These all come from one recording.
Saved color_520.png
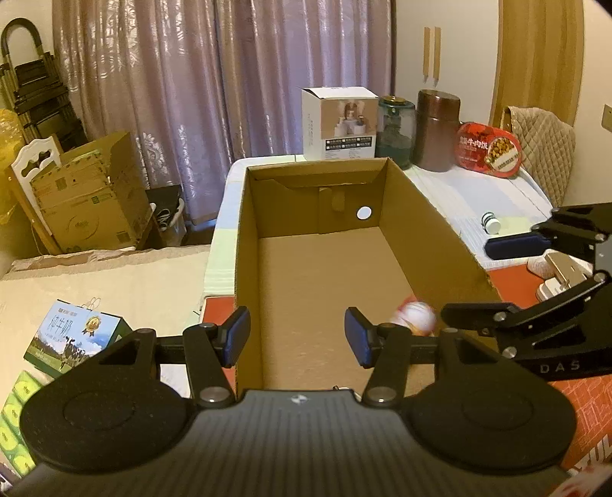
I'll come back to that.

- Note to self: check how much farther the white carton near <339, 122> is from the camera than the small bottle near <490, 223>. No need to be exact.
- 10 cm.
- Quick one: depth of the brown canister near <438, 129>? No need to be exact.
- 59 cm.
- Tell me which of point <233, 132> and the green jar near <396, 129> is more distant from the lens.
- Point <233, 132>.
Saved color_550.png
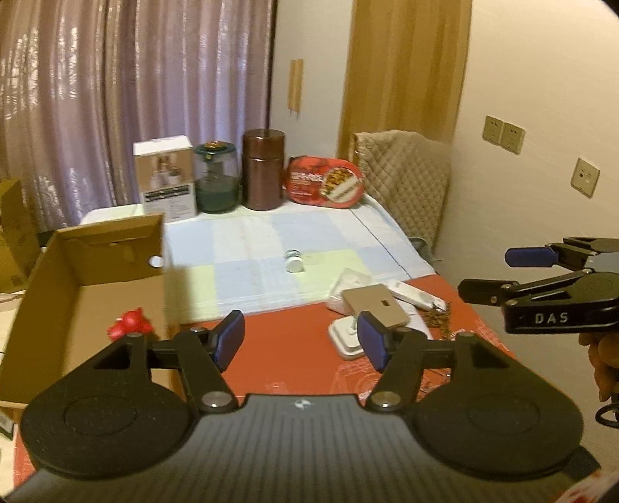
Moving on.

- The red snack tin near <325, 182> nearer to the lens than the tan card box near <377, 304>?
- No.
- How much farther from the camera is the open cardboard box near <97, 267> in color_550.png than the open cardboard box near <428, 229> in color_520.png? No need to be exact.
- 12 cm.
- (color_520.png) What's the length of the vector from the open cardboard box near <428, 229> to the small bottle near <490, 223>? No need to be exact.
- 24 cm.
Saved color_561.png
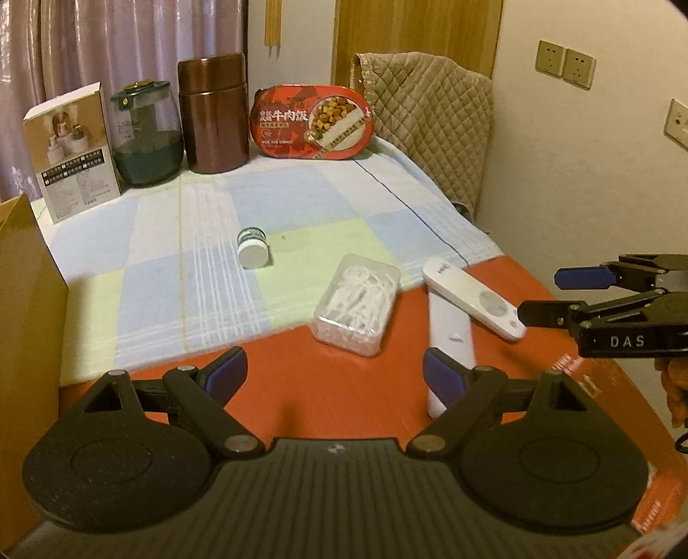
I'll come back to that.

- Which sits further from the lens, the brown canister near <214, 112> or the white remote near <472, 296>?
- The brown canister.
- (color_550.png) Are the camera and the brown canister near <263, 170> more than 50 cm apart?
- Yes.
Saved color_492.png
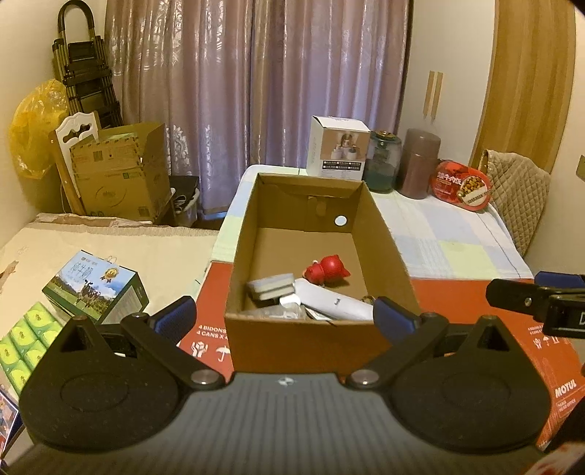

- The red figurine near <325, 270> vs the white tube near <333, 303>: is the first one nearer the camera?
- No.
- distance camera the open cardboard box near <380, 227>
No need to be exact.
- 42 cm.
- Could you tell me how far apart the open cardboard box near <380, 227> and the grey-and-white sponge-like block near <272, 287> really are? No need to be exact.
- 19 cm.
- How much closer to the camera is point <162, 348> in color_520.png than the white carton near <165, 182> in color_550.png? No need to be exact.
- 51 cm.
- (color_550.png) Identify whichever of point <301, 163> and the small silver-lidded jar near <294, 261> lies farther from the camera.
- Point <301, 163>.
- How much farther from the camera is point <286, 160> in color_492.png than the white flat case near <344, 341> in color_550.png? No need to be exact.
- 125 cm.
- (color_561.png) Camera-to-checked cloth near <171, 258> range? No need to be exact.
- 33 cm.
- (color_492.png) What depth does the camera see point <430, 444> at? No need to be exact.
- 3 cm.
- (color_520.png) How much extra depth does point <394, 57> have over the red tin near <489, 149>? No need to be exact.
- 60 cm.
